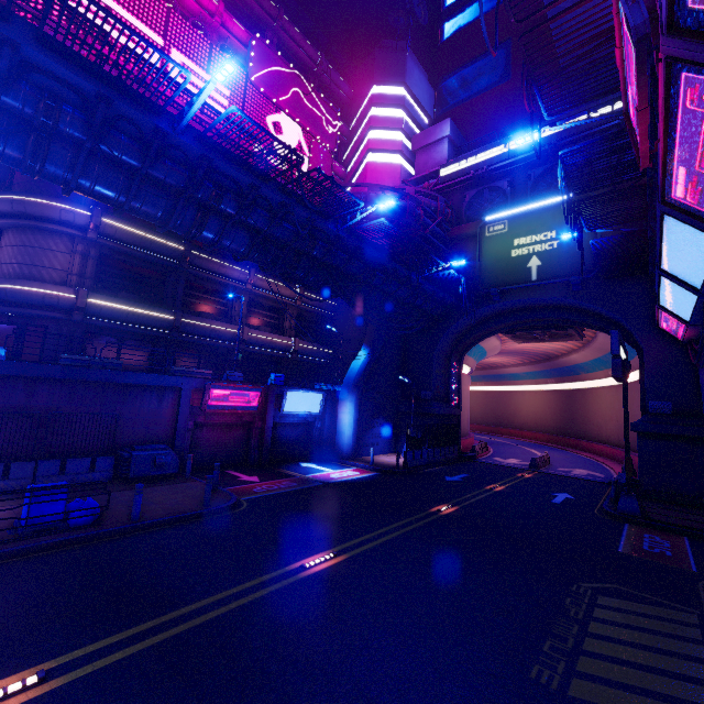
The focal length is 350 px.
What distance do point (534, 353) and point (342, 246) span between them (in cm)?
3741

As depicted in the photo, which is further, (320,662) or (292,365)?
(292,365)

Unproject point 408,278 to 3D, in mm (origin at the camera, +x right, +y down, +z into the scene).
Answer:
(3588, -4634, 22297)

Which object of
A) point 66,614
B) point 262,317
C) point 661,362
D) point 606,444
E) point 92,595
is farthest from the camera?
point 606,444

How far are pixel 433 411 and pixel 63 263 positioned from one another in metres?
25.4

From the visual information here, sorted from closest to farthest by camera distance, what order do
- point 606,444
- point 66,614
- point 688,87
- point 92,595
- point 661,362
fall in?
point 688,87 → point 66,614 → point 92,595 → point 661,362 → point 606,444

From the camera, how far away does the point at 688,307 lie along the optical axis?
45.4 feet

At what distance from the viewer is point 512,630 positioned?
6961mm

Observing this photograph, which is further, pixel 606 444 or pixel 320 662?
pixel 606 444

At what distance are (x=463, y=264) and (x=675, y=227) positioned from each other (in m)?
19.4

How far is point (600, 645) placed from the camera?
6711 millimetres

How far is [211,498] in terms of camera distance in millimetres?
13430

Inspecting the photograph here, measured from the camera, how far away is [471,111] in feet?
132

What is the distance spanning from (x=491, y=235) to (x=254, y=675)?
27.8m

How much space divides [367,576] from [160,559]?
5234 mm

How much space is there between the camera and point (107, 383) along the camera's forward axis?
15.6 m

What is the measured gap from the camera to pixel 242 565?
8805mm

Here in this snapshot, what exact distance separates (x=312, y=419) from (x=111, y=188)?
17.7m

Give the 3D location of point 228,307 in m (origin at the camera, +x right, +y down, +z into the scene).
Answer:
(-9.44, -3.40, 26.84)

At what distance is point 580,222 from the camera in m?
14.6

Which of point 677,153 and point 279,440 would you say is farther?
point 279,440

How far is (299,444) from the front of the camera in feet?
80.8

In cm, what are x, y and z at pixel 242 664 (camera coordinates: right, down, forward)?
(-174, 499, 561)
